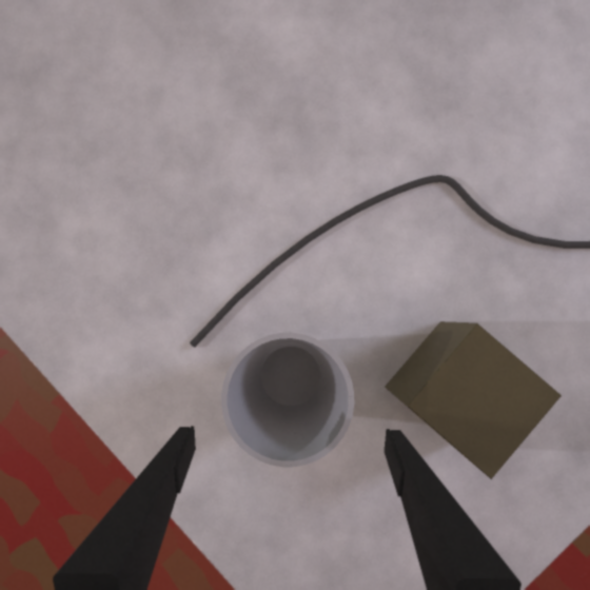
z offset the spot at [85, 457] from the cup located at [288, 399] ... 0.608 meters.
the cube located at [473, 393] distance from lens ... 0.228 meters.
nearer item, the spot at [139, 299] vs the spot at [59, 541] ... The spot at [139, 299].
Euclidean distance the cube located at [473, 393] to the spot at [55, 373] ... 0.280 meters.
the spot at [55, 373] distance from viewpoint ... 0.293 meters.
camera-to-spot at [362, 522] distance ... 0.285 meters.
